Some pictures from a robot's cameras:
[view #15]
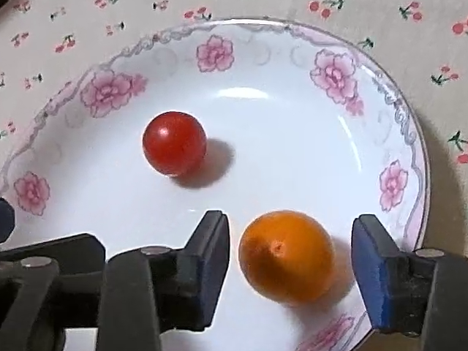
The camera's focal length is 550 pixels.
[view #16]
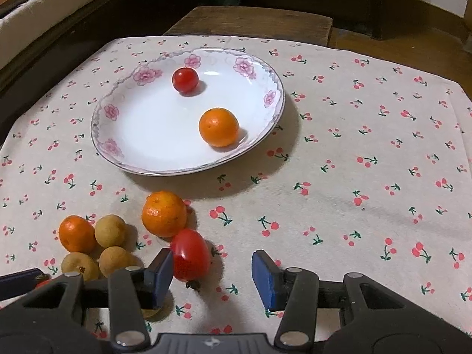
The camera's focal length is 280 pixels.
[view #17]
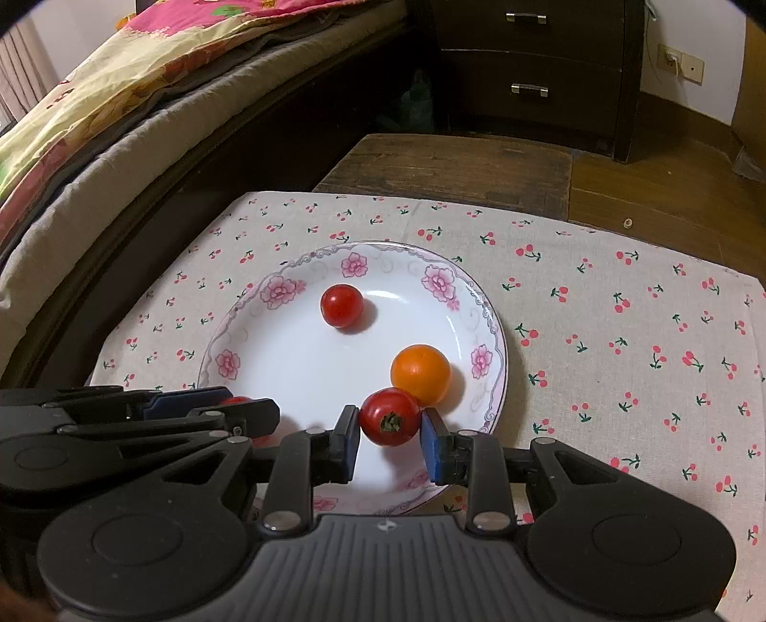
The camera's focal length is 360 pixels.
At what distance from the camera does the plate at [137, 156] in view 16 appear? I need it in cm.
24.6
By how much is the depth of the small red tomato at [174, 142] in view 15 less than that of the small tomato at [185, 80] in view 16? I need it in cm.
5.0
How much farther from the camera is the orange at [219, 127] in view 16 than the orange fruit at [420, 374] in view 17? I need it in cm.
4.0
